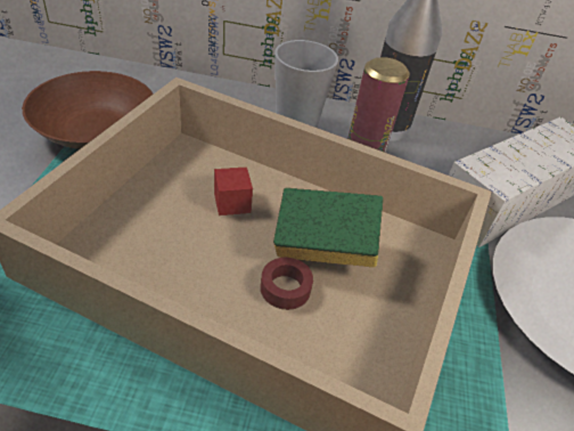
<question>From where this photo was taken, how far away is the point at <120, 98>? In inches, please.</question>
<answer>About 28.0 in.</answer>
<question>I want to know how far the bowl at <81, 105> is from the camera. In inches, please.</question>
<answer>About 27.6 in.</answer>
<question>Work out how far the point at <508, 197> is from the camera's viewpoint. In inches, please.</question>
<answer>About 21.8 in.</answer>
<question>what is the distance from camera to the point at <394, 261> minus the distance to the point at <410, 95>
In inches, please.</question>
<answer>About -4.7 in.</answer>
